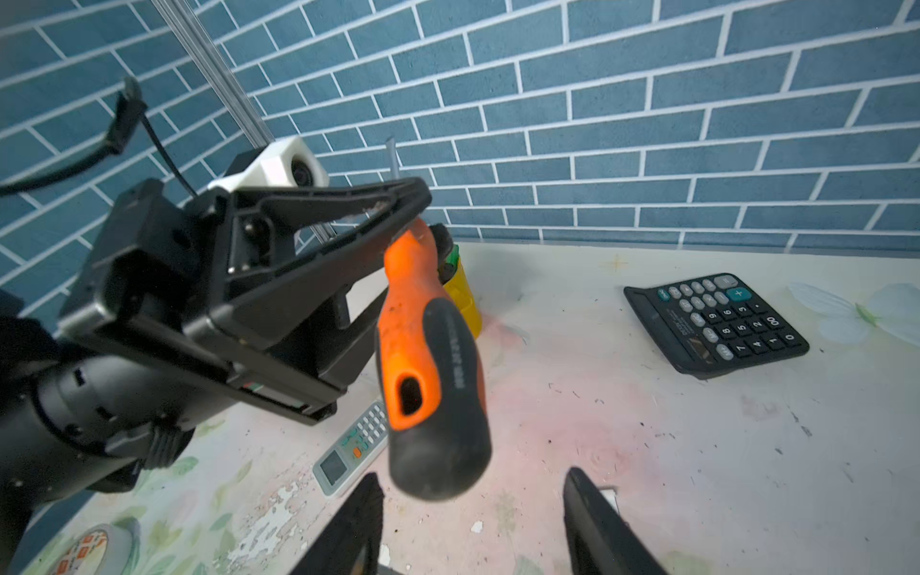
A list sorted from nearest to farthest from the camera puts the screwdriver at column 429, row 366 before the calculator at column 714, row 326. Is that order correct or wrong?
A. wrong
B. correct
=> B.
For a time-of-flight sensor at the lens, would the calculator at column 714, row 326 or the screwdriver at column 429, row 366 return its echo later? Pick the screwdriver at column 429, row 366 or the calculator at column 714, row 326.
A. the calculator
B. the screwdriver
=> A.
Would a rightward swipe starting at the screwdriver at column 429, row 366, as seen by the camera, head toward the calculator at column 714, row 326?
A. no
B. yes
=> B.
To move the view from the screwdriver at column 429, row 366 over to the calculator at column 714, row 326, should the frame pan left or right?
A. right
B. left
=> A.
